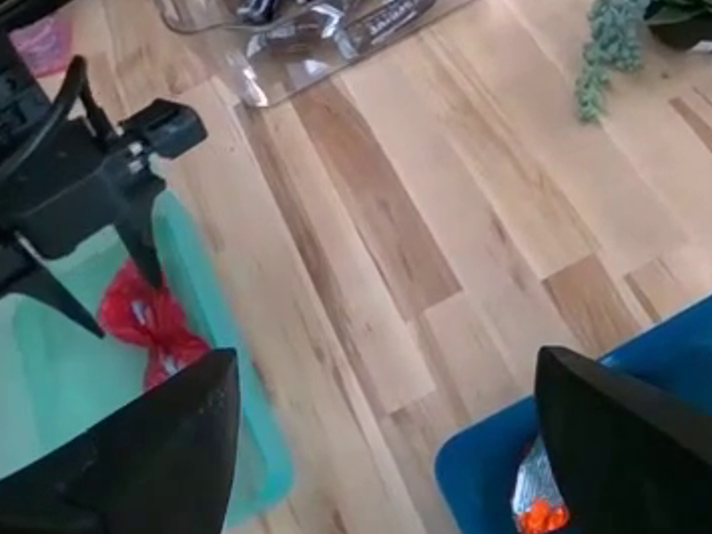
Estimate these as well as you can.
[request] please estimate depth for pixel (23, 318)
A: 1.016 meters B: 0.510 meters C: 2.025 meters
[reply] B
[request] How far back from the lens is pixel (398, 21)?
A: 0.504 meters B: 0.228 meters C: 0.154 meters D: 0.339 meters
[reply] A
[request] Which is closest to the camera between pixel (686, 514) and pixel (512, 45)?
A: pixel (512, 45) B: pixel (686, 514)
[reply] B
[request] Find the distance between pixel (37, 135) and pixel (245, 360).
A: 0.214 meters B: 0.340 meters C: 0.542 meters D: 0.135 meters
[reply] A
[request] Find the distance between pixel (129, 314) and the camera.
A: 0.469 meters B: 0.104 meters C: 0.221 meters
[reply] A
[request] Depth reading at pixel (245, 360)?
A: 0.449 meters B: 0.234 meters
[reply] A
